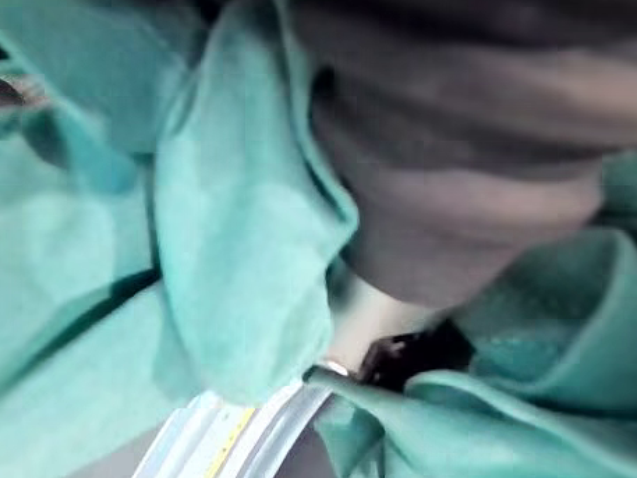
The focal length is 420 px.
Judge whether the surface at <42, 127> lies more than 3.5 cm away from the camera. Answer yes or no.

yes

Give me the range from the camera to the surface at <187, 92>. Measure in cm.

6.5 cm

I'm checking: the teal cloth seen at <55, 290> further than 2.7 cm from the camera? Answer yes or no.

yes

